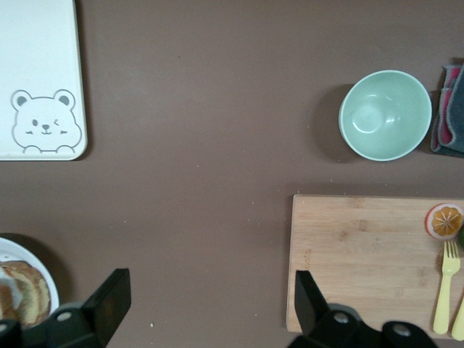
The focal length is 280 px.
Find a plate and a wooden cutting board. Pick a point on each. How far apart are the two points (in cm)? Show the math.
Plate: pixel (11, 251), depth ≈ 46.8 cm
Wooden cutting board: pixel (370, 253), depth ≈ 44.5 cm
Offset in the image plane ≈ 59.1 cm
Depth offset = 46.8 - 44.5 = 2.3 cm
Total distance = √(offset in the image plane² + depth offset²) = √(59.1² + 2.3²) = 59.1 cm
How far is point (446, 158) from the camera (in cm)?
43.0
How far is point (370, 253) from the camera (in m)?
0.445
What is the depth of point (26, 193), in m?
0.476
